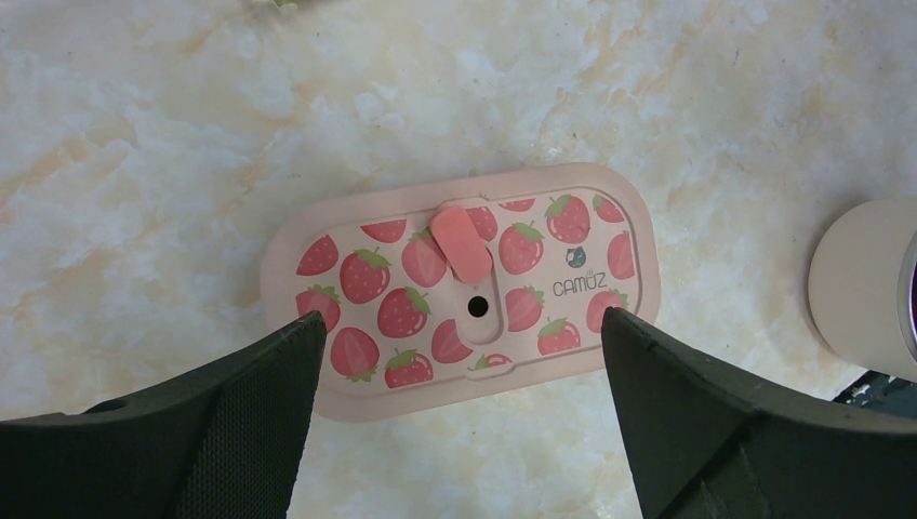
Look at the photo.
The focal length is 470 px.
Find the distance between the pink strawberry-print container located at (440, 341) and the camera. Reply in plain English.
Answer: Relative to the camera, the pink strawberry-print container sits at a depth of 8.5 inches.
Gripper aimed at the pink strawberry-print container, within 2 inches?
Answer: No.
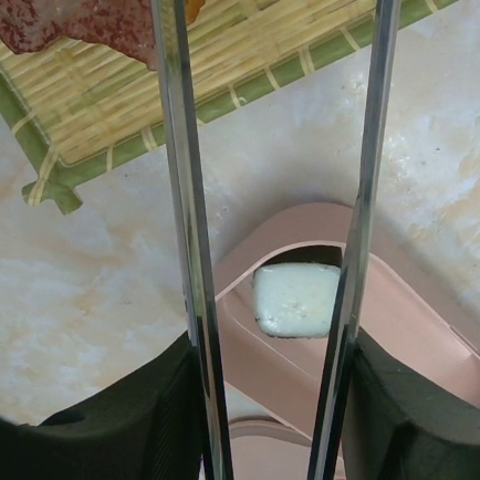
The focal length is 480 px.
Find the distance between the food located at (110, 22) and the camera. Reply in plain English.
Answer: Relative to the camera, the food located at (110, 22) sits at a depth of 6.3 inches.
